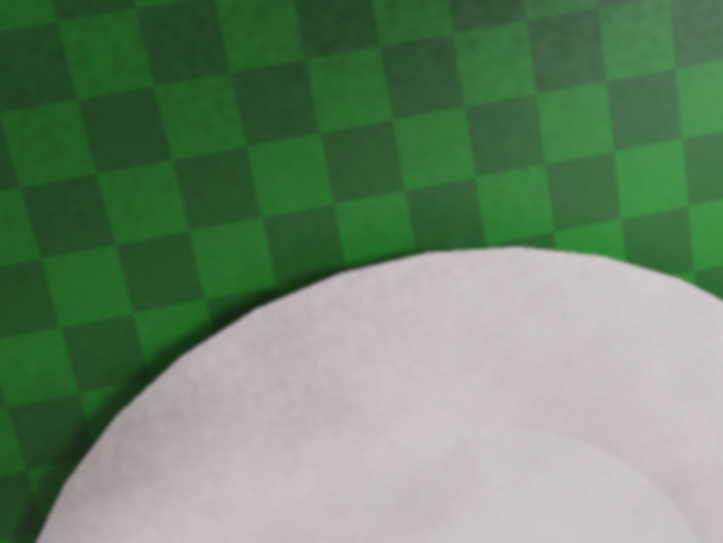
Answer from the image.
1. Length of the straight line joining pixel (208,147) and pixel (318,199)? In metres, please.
0.03 m
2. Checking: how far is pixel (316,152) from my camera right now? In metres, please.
0.28 m
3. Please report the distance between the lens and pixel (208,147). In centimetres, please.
28 cm
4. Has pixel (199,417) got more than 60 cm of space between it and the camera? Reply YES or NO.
NO
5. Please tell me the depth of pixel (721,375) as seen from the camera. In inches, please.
12 in
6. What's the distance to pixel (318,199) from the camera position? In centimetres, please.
29 cm
